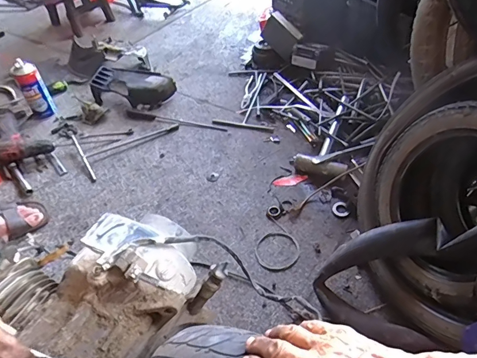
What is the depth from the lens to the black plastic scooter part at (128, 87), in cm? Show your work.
Edges: (89, 84), (174, 94)
Actual size across the view ≈ 27.6 cm
Size in pixels = √((174 − 89)² + (94 − 84)²) = 86 px
Focal length ≈ 390 px
Depth = focal length × actual size / size in pixels = 390 × 27.6 / 86 = 125.2 cm
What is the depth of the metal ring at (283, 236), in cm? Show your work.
Edges: (254, 252), (300, 252)
Actual size across the view ≈ 10.7 cm
Size in pixels = 300 − 254 = 46 px
Depth = focal length × actual size / size in pixels = 390 × 10.7 / 46 = 90.7 cm
